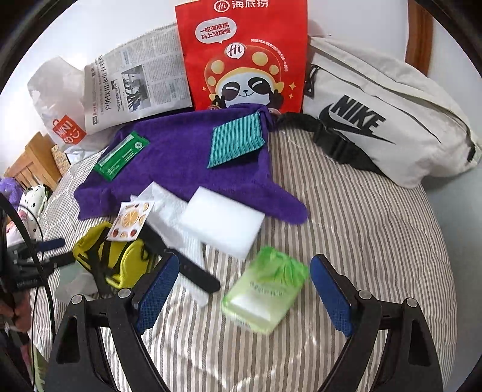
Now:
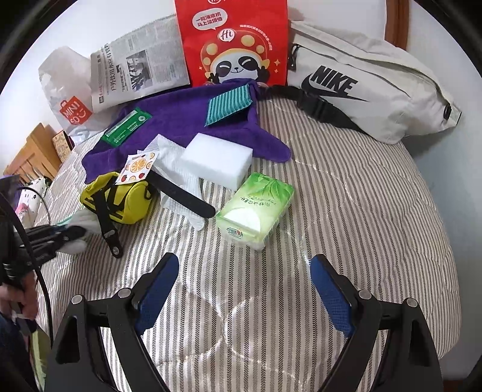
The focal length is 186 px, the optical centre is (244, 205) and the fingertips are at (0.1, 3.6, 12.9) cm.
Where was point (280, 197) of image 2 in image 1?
[294, 284]
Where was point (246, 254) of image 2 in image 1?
[253, 337]
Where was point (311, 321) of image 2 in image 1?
out of view
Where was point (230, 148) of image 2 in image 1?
[238, 213]
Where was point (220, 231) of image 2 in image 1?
[226, 314]
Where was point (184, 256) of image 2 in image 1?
[188, 332]
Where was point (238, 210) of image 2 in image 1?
[247, 295]
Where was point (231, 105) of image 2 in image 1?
[239, 144]
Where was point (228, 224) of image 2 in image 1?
[235, 314]
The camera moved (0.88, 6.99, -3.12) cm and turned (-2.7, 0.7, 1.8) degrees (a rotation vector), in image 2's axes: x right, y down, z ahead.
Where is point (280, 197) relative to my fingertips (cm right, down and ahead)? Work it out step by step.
Same point in image 1: (294, 284)
Lens distortion: too large to triangulate
Depth ≈ 18.8 cm
Right of the camera = (x - centre x) × depth / focal length = (280 - 244) × 18.8 / 186 = 3.6 cm
Down from the camera = (y - centre y) × depth / focal length = (197 - 205) × 18.8 / 186 = -0.8 cm
From the fingertips = (right, down, depth) - fingertips = (3.6, -0.8, 18.8) - (0.1, 3.6, 12.9) = (3.5, -4.4, 5.9) cm
Is that point where the fingertips would close? no
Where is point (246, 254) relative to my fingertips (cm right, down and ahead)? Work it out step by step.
Same point in image 1: (253, 337)
Lens distortion: too large to triangulate
Depth ≈ 18.6 cm
Right of the camera ≈ 0.2 cm
Down from the camera ≈ 5.1 cm
From the fingertips = (right, down, depth) - fingertips = (0.2, 5.1, 18.6) - (0.1, 3.6, 12.9) = (0.1, 1.5, 5.7) cm
Is that point where the fingertips would close? no
